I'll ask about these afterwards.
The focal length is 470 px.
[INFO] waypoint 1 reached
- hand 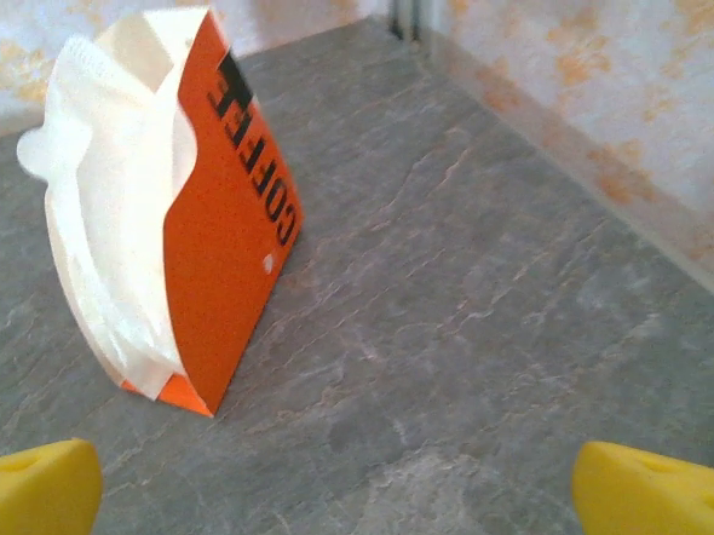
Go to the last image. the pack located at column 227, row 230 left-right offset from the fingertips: left: 4.8cm
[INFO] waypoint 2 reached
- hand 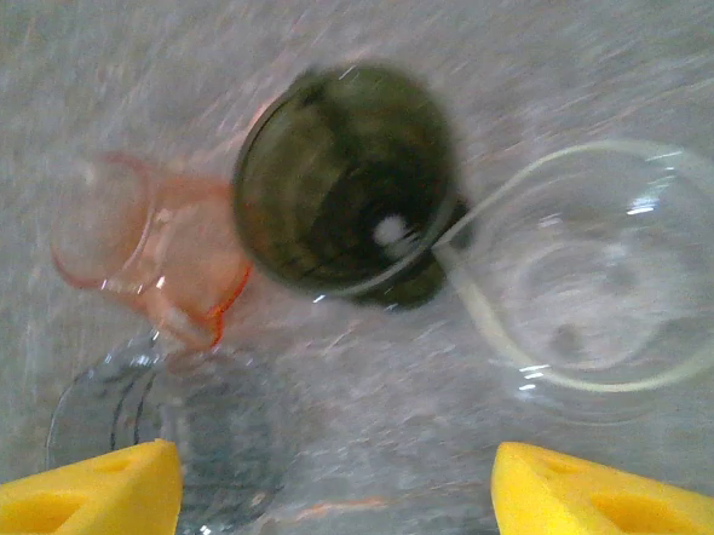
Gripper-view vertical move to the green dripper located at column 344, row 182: up
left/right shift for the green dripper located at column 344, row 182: right: 0.4cm
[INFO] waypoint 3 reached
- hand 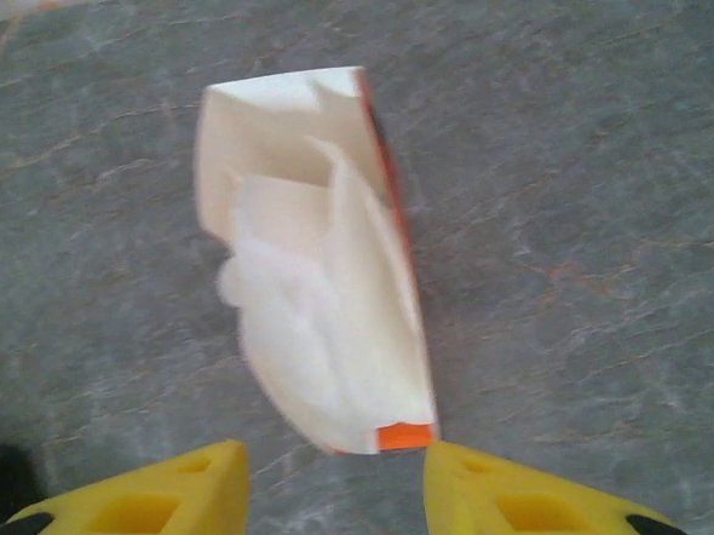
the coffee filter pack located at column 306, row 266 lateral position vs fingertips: left: 1.0cm
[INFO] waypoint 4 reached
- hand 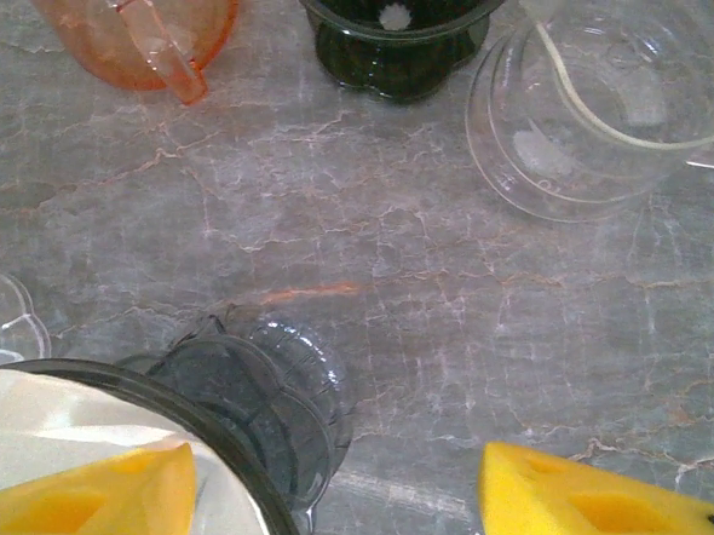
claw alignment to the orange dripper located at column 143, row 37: left: 8.0cm; up: 8.0cm
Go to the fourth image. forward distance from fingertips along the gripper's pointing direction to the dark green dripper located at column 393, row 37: 14.0cm
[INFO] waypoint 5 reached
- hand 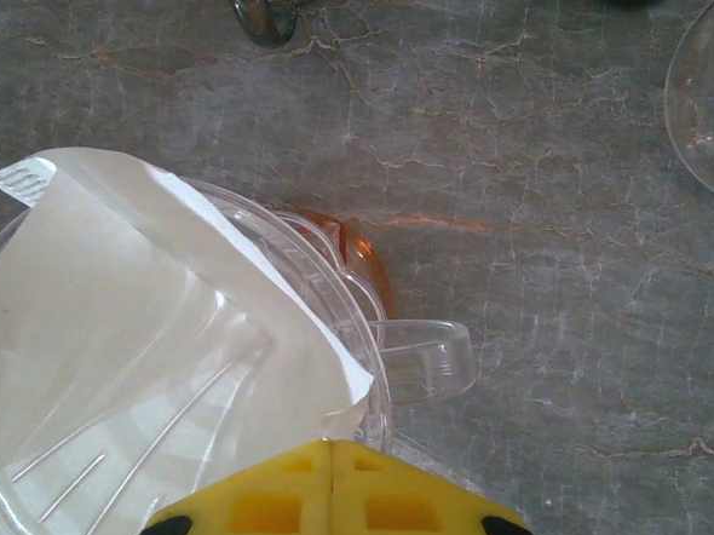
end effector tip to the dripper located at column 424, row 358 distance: 17.2cm
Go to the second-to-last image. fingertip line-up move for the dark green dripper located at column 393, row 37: right: 2.3cm; up: 7.9cm
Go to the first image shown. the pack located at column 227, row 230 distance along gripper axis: 13.3cm
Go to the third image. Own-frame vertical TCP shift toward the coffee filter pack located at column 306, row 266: up
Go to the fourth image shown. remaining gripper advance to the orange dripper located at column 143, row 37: 15.2cm
